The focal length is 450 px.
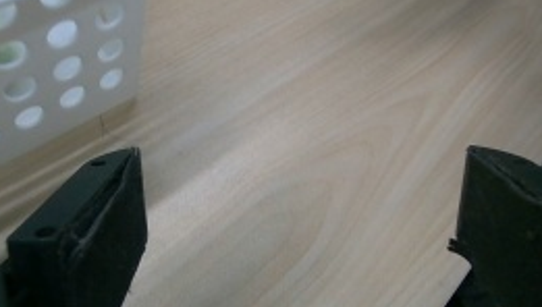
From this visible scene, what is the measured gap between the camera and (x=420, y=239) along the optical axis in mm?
180

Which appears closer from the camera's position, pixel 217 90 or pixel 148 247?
pixel 148 247

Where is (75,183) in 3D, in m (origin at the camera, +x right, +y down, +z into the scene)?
(-0.034, 0.005, 0.079)

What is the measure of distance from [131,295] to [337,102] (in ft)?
0.391

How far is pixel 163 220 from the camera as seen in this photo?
0.517ft

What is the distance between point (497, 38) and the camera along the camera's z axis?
263 millimetres

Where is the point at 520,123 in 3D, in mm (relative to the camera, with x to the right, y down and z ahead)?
(127, -15, 230)

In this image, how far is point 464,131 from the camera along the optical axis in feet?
0.713

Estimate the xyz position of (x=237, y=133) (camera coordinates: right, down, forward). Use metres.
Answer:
(-0.014, -0.008, 0.184)

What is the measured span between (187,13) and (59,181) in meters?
0.102

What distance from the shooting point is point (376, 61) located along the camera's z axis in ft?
0.746

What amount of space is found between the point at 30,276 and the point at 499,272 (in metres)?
0.078

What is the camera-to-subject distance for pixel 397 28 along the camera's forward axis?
0.246 m

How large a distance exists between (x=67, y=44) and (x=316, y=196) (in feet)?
0.339

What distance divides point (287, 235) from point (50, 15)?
0.105 metres

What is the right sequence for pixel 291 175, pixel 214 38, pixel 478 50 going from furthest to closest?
1. pixel 478 50
2. pixel 214 38
3. pixel 291 175

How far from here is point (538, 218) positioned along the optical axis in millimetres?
72

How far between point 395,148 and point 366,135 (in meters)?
0.014

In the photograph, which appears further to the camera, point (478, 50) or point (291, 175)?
point (478, 50)

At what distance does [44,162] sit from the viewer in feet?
0.518

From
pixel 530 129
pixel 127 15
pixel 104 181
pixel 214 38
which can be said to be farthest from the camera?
pixel 530 129

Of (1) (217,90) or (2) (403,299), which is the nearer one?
(2) (403,299)

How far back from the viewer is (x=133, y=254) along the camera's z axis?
91mm
